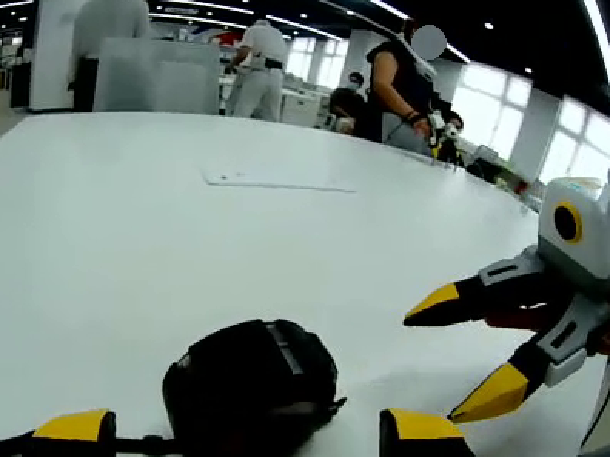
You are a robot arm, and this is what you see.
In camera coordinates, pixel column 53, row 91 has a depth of 314.1 cm.
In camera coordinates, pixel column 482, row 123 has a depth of 533.3 cm.
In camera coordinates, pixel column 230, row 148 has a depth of 71.7 cm.
